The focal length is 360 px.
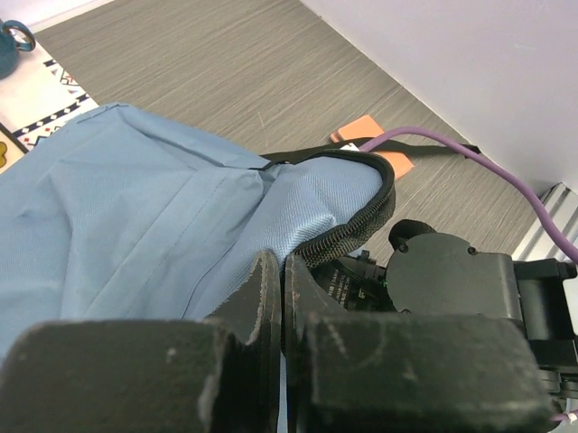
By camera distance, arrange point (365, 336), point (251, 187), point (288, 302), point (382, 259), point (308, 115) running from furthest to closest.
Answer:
point (308, 115) > point (382, 259) > point (251, 187) > point (288, 302) > point (365, 336)

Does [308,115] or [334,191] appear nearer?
[334,191]

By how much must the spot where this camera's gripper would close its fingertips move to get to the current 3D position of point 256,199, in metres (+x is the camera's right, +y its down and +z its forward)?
(-0.031, -0.037, 0.212)

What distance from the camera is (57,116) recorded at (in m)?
0.46

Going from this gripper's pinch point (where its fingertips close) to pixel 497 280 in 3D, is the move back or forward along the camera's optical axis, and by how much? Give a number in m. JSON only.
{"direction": "forward", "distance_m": 0.025}

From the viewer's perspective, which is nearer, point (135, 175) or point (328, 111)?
point (135, 175)

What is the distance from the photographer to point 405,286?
0.595 ft

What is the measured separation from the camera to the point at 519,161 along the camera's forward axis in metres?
0.57

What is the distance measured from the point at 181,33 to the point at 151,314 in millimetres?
447

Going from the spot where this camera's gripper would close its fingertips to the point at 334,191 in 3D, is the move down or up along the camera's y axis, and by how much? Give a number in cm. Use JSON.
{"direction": "up", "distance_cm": 3.1}

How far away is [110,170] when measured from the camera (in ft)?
1.16

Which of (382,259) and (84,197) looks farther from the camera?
(382,259)

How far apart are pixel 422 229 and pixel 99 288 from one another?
0.895ft

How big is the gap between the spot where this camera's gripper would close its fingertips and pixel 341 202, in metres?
0.04

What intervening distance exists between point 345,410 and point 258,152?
47.3 centimetres

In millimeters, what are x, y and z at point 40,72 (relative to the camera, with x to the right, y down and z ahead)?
(-341, -199, 479)

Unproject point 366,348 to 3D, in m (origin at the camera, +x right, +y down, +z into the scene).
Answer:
(0.007, 0.012, 0.032)

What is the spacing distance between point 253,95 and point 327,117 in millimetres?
115

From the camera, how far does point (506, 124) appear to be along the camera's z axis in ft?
1.80

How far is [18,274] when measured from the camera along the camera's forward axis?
0.32 meters

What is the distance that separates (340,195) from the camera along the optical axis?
0.561 feet

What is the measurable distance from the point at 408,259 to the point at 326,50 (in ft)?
1.66

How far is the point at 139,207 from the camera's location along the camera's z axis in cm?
34.0

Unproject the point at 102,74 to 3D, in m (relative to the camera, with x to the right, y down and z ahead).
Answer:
(-0.265, -0.204, 0.497)

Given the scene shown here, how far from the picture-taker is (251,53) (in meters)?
0.56

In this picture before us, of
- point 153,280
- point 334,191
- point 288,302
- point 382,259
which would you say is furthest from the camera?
point 382,259

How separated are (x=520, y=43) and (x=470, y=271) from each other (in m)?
0.44
